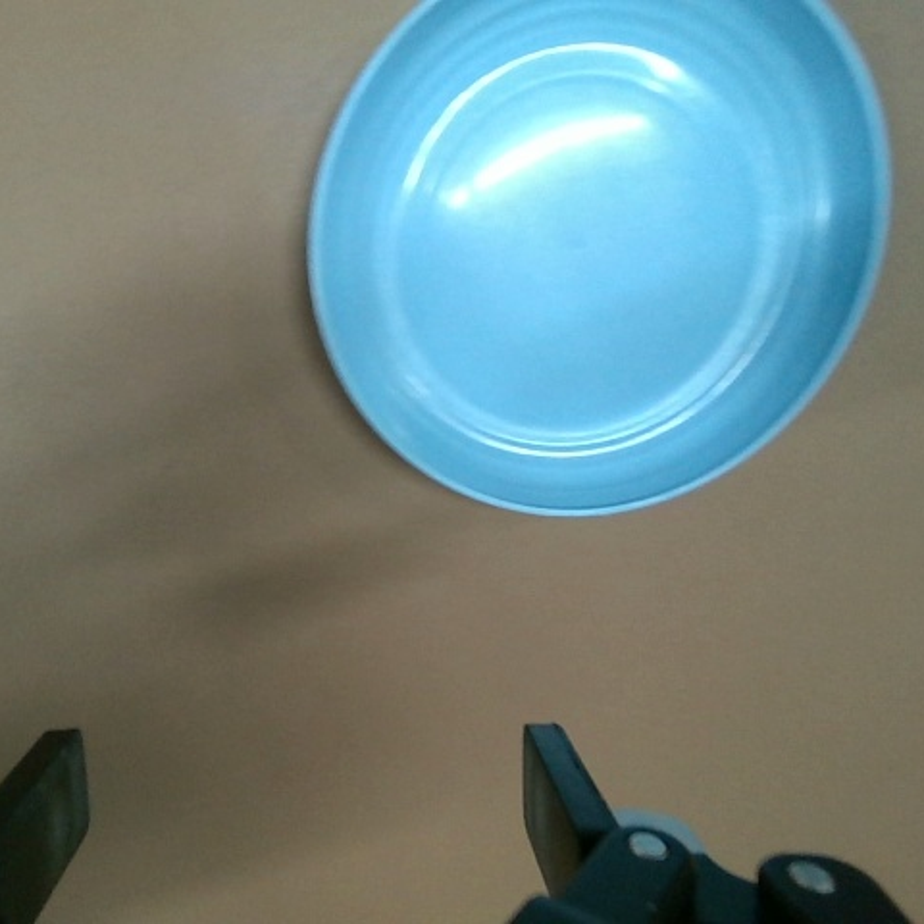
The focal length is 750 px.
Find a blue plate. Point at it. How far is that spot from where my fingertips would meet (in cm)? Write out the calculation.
Where the fingertips would meet: pixel (305, 736), depth ≈ 16.4 cm
Blue plate: pixel (601, 216), depth ≈ 27.5 cm
Ahead = object depth - fingertip depth = 27.5 - 16.4 = 11.1 cm
Right of the fingertips ≈ 10.3 cm
Down from the fingertips ≈ -15.2 cm
Straight-line distance = √(ahead² + right² + down²) = √(11.1² + 10.3² + (-15.2)²) = 21.5 cm
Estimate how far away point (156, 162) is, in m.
0.275
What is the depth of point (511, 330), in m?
0.288
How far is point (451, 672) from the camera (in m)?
0.341
